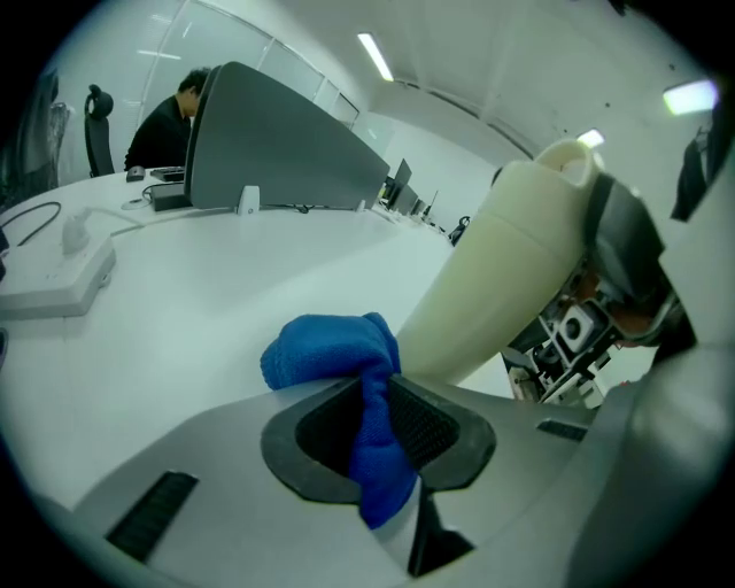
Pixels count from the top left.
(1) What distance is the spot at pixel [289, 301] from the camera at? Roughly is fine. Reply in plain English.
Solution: From the lens, the spot at pixel [289, 301] is about 182 millimetres away.
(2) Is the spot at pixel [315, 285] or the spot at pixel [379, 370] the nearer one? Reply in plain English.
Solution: When the spot at pixel [315, 285] and the spot at pixel [379, 370] are compared by distance to the camera, the closer is the spot at pixel [379, 370].
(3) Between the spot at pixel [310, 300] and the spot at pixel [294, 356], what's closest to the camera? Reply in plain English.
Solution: In the depth comparison of the spot at pixel [310, 300] and the spot at pixel [294, 356], the closer one is the spot at pixel [294, 356].
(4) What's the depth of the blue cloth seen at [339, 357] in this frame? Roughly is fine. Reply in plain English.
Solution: The blue cloth seen at [339, 357] appears at a camera distance of 98 millimetres.
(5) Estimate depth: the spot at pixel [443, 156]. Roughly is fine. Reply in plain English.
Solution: The camera sees the spot at pixel [443, 156] at a depth of 2918 millimetres.
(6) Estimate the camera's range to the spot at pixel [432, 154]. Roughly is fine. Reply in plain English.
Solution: The camera sees the spot at pixel [432, 154] at a depth of 2968 millimetres.
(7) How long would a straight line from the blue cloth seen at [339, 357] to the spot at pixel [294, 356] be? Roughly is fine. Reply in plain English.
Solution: Measured in 3D, the distance from the blue cloth seen at [339, 357] to the spot at pixel [294, 356] is 27 millimetres.
